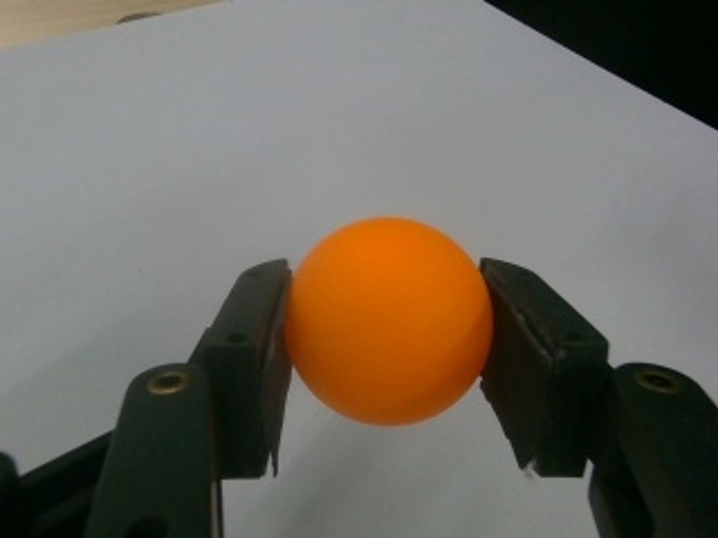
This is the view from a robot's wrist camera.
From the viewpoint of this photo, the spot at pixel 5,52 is 240mm away.
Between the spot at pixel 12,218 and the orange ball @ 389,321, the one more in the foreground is the orange ball @ 389,321.
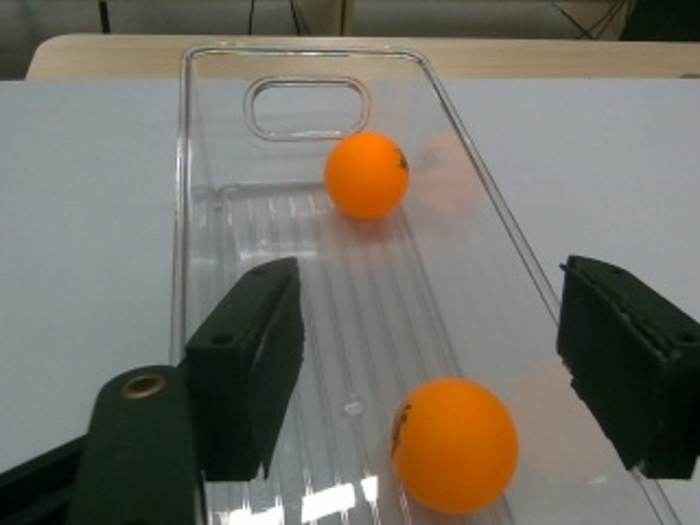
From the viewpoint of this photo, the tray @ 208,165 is 238mm away.
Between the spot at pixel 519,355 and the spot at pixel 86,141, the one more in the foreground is the spot at pixel 519,355.
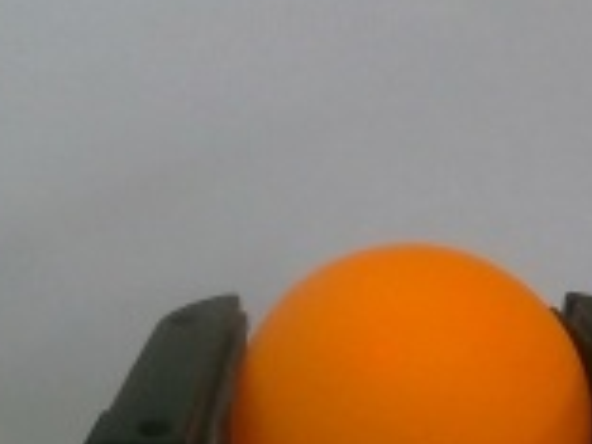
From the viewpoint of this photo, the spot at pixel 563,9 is 324mm away.
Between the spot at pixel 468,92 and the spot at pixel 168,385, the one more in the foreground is the spot at pixel 168,385.
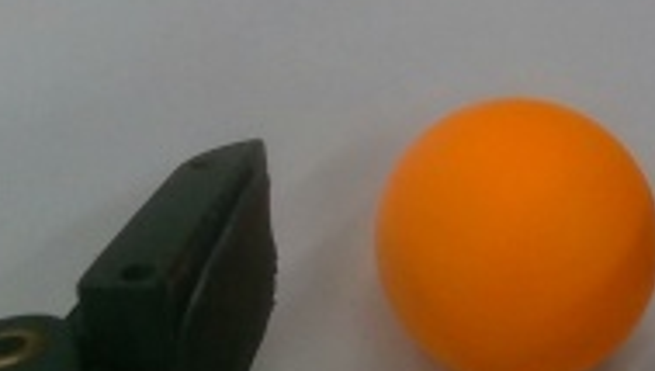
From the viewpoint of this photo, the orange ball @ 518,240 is 91mm away.
